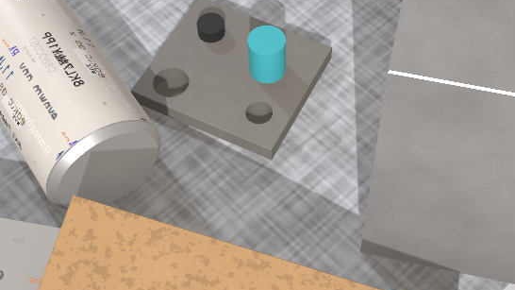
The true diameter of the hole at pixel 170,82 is 2.1 centimeters.
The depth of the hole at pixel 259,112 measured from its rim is 0.9 centimeters.
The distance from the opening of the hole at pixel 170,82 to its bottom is 1.0 centimeters.
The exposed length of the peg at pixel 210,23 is 0.9 centimeters.
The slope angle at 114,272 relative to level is 17 degrees.
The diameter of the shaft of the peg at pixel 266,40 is 2.2 centimeters.
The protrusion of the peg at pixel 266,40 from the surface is 2.7 centimeters.
